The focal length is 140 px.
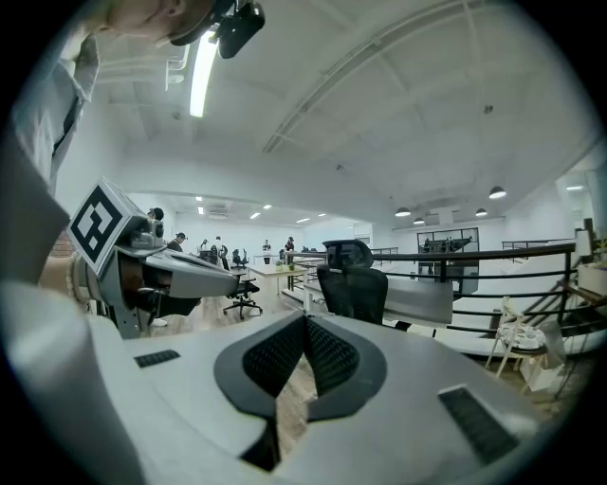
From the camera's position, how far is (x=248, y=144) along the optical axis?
8.510ft

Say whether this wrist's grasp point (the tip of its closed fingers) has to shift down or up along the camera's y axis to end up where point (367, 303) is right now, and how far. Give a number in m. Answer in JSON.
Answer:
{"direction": "down", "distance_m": 0.289}

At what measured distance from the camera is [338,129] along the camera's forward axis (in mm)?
2382

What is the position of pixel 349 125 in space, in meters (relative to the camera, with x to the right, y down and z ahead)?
(0.859, -2.200, 2.261)

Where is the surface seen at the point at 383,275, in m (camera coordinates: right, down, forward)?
(0.355, 0.162, 0.587)

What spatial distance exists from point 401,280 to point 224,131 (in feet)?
12.005

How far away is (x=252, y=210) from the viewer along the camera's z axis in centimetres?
506.8

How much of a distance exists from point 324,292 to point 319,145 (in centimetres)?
311.2

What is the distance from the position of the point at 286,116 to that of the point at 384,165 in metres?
2.720

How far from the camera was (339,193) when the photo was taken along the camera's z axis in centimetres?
386.5

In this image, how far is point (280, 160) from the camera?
3002 millimetres

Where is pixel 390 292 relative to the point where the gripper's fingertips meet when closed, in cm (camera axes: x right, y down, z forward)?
(66.9, 35.8, 87.0)

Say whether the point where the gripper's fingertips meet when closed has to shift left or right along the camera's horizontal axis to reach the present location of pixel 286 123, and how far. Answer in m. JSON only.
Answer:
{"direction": "left", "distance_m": 0.306}

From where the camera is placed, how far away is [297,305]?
2.606 metres

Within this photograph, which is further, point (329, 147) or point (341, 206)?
point (341, 206)

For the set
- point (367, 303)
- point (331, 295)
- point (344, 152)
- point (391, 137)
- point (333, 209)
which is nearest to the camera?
point (367, 303)

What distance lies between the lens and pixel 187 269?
0.104m

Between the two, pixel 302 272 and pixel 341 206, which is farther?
pixel 341 206

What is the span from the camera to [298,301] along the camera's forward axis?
110.67 inches

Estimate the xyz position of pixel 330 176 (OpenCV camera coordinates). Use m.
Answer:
(0.702, -1.723, 3.698)

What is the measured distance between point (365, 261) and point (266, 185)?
278.6 centimetres

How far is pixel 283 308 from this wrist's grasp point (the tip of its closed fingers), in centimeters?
273.0

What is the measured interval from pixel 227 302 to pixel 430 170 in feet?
19.734

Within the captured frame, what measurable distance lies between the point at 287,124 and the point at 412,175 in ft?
12.072

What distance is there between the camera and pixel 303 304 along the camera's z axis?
2639 mm

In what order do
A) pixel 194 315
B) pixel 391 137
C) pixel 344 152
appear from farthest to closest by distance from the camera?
pixel 344 152, pixel 391 137, pixel 194 315

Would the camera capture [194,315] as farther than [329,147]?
No
